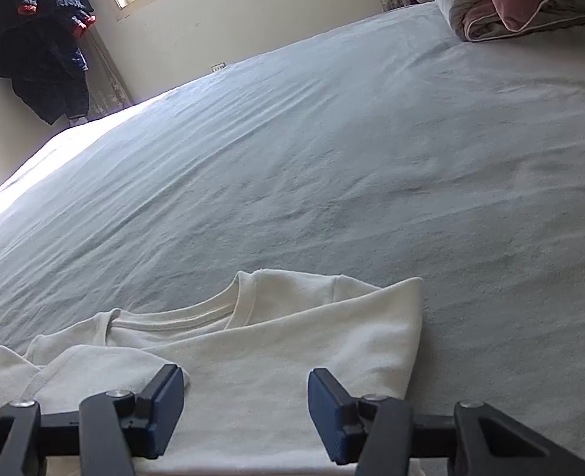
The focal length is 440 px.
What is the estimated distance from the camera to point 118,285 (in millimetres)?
411

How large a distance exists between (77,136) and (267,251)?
134.4 cm

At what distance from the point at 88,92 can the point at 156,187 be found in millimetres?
1978

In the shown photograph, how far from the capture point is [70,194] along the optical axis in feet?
2.561

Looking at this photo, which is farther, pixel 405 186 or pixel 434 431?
pixel 405 186

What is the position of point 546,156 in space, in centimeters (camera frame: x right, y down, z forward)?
(21.3, -7.0, 32.1)

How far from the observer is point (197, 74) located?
7.797 ft

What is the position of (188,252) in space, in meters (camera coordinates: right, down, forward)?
(-0.097, 0.013, 0.406)

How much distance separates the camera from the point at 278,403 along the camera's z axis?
21.5cm

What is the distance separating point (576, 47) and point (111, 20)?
2470mm

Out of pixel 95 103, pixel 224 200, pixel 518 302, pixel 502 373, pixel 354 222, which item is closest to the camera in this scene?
pixel 502 373

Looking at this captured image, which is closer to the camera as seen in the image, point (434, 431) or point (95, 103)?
point (434, 431)

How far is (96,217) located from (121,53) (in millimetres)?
2163

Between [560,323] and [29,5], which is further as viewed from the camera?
[29,5]

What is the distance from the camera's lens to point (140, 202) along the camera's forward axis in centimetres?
58.0

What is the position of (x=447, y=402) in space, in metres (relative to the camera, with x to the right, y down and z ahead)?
(0.076, 0.077, 0.192)

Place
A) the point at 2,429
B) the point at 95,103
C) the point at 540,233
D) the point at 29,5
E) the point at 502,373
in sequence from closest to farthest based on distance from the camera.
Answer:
the point at 2,429
the point at 502,373
the point at 540,233
the point at 29,5
the point at 95,103

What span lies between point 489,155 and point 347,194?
0.133m

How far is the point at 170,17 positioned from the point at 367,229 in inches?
92.84

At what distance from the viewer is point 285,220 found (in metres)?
0.393

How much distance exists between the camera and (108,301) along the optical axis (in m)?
0.390

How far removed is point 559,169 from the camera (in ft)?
0.988

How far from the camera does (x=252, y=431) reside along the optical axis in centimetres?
20.3
